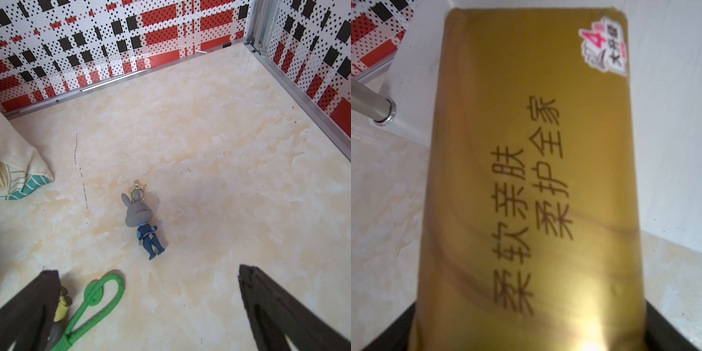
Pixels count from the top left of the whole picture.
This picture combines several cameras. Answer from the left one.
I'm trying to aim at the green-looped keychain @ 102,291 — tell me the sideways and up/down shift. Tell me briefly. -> Slide 5 centimetres left and 13 centimetres down.
